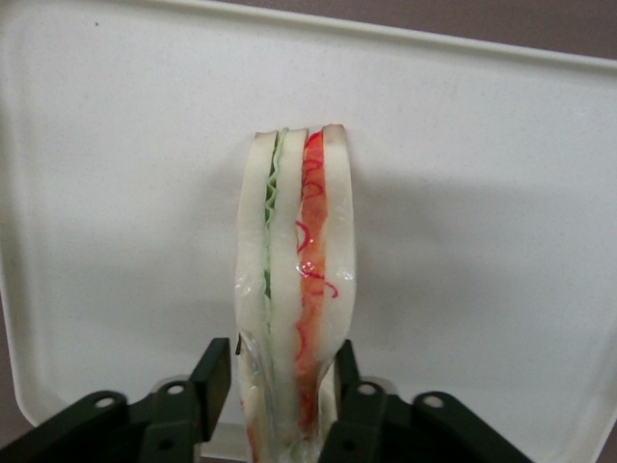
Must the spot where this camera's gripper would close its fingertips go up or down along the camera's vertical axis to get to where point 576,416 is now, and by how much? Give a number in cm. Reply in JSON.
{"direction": "down", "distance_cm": 6.7}

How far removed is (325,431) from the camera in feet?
0.468

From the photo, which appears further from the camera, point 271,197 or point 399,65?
point 399,65

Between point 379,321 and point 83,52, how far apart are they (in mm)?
214

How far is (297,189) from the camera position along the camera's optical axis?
15.4cm

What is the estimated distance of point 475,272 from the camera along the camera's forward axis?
217mm

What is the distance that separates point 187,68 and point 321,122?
72mm

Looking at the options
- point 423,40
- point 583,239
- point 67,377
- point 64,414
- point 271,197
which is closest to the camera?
point 64,414

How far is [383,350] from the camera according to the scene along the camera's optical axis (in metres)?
0.234

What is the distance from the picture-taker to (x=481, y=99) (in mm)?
188

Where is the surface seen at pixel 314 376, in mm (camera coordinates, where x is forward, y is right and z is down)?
(138, 1, 52)

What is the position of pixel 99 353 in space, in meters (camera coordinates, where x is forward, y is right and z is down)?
(0.238, -0.135, 0.075)

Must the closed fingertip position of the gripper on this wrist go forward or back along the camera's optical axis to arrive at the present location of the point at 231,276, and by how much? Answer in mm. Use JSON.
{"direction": "forward", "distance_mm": 56}

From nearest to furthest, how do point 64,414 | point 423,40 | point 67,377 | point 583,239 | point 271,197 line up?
1. point 64,414
2. point 271,197
3. point 423,40
4. point 583,239
5. point 67,377

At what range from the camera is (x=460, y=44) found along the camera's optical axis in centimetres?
18.0

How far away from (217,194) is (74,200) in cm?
8.0

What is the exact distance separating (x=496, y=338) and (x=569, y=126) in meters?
0.127

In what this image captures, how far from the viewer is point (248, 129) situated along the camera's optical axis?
0.194 meters

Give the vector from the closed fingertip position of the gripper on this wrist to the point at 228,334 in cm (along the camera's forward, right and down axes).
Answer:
(6.9, -4.0, 0.8)

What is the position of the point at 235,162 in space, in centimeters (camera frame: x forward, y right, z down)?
(19.9, -4.0, -3.9)

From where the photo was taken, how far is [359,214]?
8.14 inches

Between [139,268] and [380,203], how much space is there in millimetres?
144

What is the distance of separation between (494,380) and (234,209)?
0.196 m

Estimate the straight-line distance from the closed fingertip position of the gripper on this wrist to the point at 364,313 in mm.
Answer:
77

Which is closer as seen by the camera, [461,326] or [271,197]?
[271,197]

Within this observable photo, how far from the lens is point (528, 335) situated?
0.752ft

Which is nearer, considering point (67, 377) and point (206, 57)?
point (206, 57)
